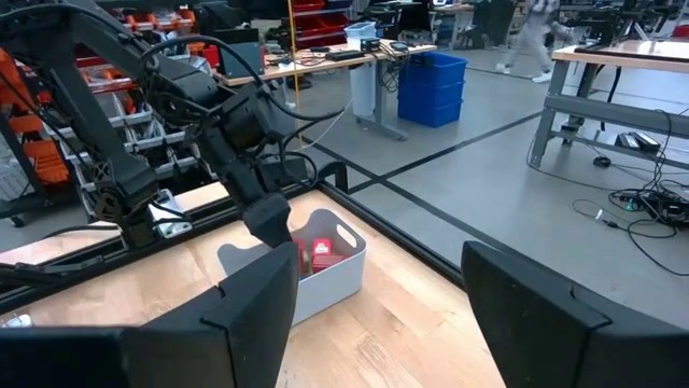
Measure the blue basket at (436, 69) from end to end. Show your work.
Real size ≈ 55.3 cm
Edges: (407, 65), (464, 74)
Size in the image = √((464 − 407)² + (74 − 65)²) = 58 px
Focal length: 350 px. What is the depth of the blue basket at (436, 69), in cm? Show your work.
Depth = focal length × real size / size in the image = 350 × 55.3 / 58 = 333.7 cm
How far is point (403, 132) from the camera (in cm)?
326.0
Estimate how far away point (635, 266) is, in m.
1.698
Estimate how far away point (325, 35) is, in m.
4.993
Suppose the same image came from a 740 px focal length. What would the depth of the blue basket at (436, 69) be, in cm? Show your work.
Depth = focal length × real size / size in the image = 740 × 55.3 / 58 = 705.6 cm
